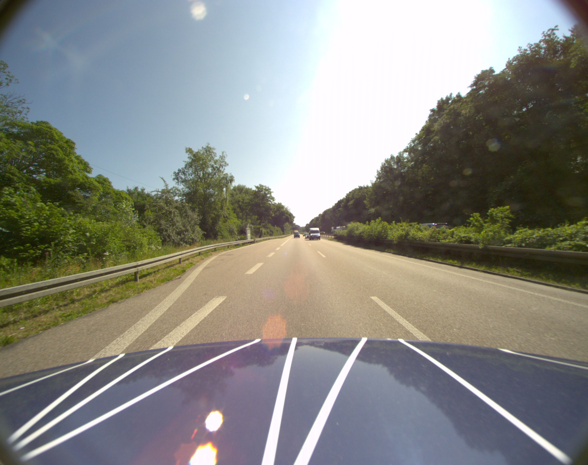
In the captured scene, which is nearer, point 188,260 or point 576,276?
point 576,276

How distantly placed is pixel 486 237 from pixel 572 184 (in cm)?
1943

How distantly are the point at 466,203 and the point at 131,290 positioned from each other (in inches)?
1400

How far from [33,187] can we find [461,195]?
1842 inches

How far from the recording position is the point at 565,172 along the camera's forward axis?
59.2ft

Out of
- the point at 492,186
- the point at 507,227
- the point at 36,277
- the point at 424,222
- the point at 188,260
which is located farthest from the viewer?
the point at 424,222

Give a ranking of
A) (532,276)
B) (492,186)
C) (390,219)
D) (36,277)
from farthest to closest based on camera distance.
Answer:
(390,219) > (492,186) > (532,276) > (36,277)

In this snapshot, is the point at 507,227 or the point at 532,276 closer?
the point at 532,276

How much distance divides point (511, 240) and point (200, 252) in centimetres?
1586

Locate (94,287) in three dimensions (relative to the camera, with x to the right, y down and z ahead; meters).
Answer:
(-5.05, 1.32, 5.21)

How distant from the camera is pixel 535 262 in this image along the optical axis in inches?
234

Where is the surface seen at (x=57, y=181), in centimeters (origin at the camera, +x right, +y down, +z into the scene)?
(-2057, -458, 1791)

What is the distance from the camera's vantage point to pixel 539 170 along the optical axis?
63.4ft

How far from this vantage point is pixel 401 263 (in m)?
10.0

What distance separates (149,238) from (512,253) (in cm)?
1684

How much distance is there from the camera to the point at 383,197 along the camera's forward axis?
1748 inches

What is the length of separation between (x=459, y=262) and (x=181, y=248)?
53.4 feet

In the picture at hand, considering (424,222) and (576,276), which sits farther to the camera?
(424,222)

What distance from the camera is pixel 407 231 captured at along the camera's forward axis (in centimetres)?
1310

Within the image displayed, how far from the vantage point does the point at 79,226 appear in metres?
7.60

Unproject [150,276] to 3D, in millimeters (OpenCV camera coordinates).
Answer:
(-5816, 1660, 8322)

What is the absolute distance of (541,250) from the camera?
610 cm

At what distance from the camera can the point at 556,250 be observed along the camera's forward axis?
5.78 meters
